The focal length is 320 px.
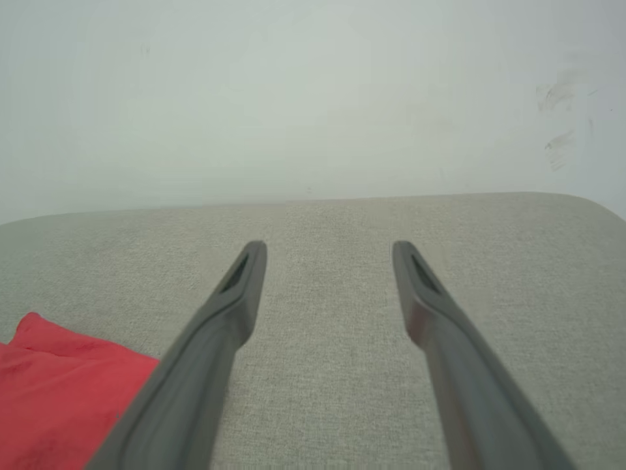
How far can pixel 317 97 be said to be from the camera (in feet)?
1.900

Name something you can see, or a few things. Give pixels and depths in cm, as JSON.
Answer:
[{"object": "garment", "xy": [21, 391], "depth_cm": 23.0}]

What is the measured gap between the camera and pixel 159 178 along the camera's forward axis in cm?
72.7

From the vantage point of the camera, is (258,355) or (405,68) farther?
(405,68)

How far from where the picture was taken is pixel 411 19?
495 mm

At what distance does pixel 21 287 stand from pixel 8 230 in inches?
10.94

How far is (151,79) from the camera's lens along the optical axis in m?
0.611

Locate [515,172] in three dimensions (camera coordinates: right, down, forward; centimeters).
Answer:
(39.1, -12.2, 59.1)

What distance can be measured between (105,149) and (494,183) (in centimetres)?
82.9

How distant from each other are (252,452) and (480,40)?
0.624 m

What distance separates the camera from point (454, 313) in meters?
0.075

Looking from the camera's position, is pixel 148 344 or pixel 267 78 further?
pixel 267 78

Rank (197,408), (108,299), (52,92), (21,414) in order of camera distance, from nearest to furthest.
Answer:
(197,408), (21,414), (108,299), (52,92)

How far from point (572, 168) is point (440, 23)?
1.202ft

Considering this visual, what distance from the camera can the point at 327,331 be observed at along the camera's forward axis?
0.909 ft

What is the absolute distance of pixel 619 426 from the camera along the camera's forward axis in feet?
0.620

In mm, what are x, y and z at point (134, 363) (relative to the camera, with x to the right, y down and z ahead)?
(-144, 104, 259)

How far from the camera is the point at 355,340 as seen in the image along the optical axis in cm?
26.7
